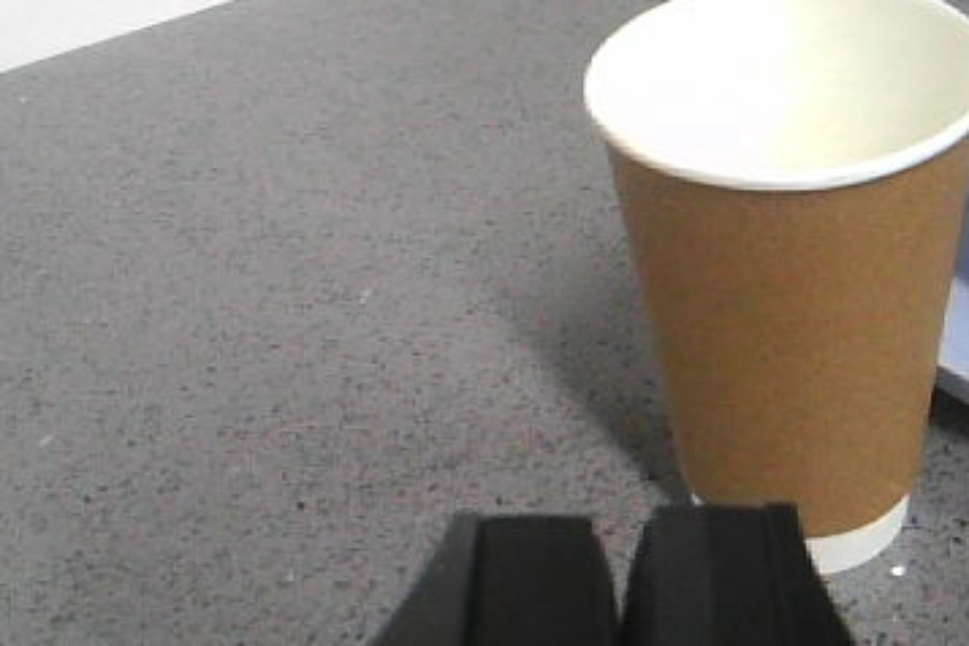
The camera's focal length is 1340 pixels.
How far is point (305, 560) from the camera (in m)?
0.365
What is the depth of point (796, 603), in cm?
9.4
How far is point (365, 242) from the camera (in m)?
0.486
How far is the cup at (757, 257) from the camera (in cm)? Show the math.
Physical span ≈ 7.1 cm
Edge pixels: (628, 232), (945, 295)
Apparent span = √((945 − 628)² + (295 − 232)²) = 323 px
Distance = focal length × physical span ÷ apparent span = 1340 × 7.1 ÷ 323 = 29.5 cm
